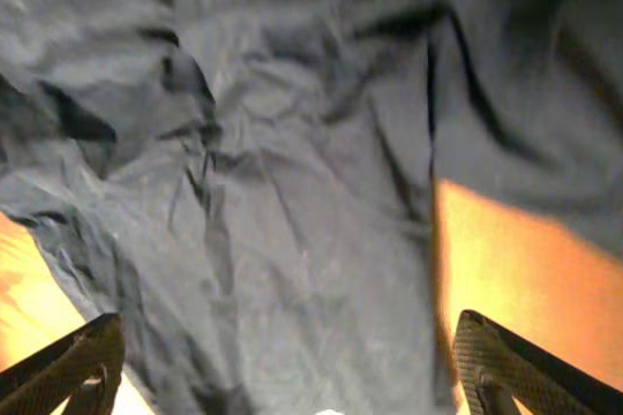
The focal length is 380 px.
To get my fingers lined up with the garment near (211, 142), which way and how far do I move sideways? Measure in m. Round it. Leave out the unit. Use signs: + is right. -0.05
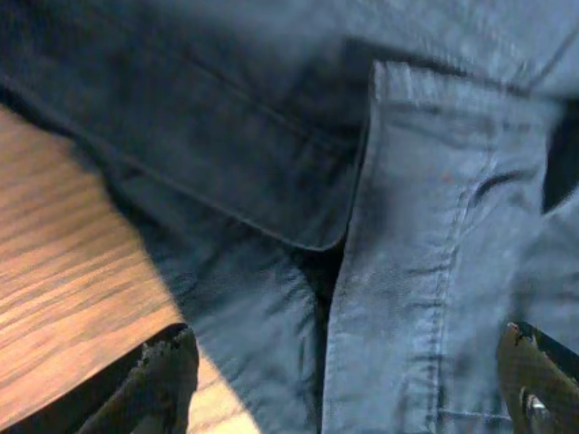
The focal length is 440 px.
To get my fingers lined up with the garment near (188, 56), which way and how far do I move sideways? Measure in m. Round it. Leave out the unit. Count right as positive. -0.06
